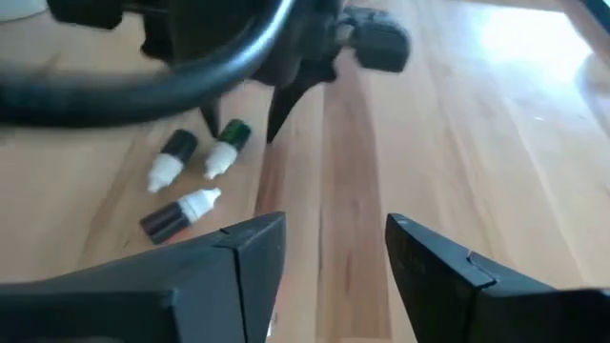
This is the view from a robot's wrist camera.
In reality, the small bottle near 233,137 is 2 cm wide.
Tip to tip, the small bottle near 233,137 measures about 5 cm.
Of the small bottle near 233,137 and the white cap near 195,203, the one with the larger depth is the small bottle.
